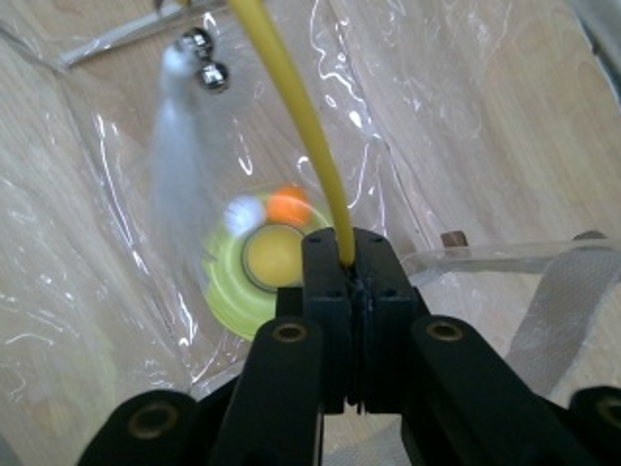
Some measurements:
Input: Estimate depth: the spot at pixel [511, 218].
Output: roughly 0.319 m
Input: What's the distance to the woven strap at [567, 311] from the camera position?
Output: roughly 0.133 m
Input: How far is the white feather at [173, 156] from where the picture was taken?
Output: roughly 0.289 m
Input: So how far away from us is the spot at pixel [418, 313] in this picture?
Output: roughly 0.082 m
